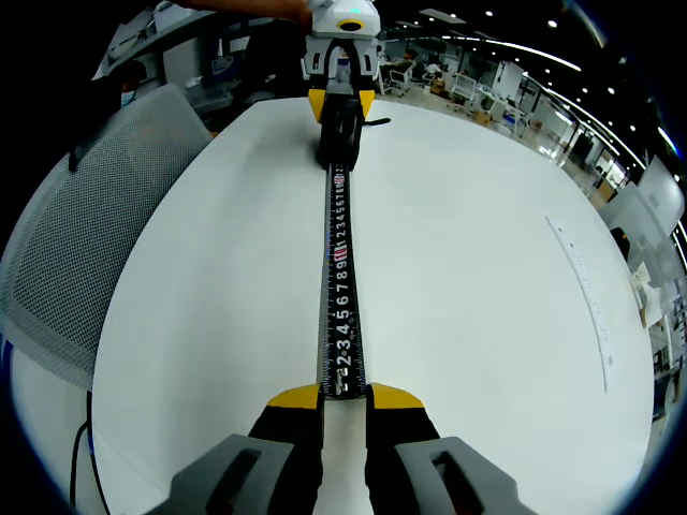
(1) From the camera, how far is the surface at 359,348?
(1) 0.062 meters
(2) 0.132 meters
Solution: 2
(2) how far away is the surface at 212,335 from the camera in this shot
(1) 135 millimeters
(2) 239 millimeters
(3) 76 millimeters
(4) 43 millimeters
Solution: 1
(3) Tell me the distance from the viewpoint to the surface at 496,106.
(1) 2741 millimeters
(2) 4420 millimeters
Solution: 1
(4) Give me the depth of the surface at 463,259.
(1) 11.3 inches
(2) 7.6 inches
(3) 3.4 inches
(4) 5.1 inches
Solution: 2
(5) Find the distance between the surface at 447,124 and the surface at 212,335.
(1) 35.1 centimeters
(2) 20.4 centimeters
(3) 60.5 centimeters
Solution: 3
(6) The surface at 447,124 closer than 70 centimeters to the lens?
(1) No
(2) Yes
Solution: 2
